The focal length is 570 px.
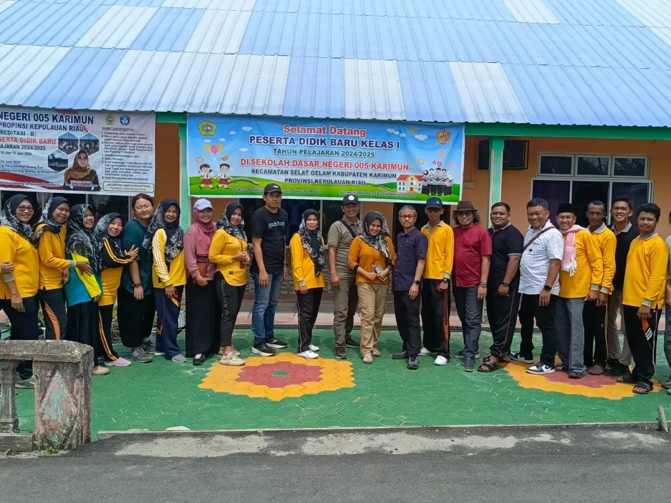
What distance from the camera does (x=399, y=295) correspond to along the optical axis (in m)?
5.83

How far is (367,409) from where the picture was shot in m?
4.53

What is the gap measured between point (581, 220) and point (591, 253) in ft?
15.6

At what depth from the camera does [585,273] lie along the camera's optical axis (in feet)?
17.1

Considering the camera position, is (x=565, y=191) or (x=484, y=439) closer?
(x=484, y=439)

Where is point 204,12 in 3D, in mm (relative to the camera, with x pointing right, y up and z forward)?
(-2471, 4524, 10798)

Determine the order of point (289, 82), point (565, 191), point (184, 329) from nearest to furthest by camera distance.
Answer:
point (184, 329) < point (289, 82) < point (565, 191)

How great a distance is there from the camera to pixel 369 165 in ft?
24.4

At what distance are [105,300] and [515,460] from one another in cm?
397

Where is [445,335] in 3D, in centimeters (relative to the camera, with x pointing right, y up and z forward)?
(115, -87, 587)

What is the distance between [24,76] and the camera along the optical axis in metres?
7.93

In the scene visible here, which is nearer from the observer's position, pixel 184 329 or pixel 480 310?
pixel 480 310

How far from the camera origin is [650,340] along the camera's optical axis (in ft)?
16.3

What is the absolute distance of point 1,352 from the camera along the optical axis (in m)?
3.51

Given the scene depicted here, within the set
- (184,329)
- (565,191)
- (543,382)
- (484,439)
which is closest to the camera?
(484,439)

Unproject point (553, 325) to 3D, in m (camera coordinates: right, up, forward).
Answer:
(2.11, -0.71, 5.44)

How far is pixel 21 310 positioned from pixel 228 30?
698 cm

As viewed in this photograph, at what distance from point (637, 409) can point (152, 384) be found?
415cm

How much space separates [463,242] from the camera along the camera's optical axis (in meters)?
5.65

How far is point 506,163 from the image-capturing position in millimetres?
9549

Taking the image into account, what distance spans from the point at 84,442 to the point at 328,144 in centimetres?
483

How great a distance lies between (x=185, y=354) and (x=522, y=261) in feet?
11.7

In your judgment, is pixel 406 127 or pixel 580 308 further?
pixel 406 127
